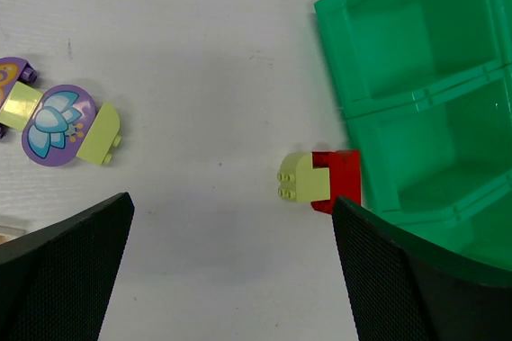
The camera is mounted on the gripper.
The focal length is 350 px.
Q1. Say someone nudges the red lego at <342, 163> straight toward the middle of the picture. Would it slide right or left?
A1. left

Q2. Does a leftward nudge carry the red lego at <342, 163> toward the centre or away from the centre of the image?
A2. toward the centre

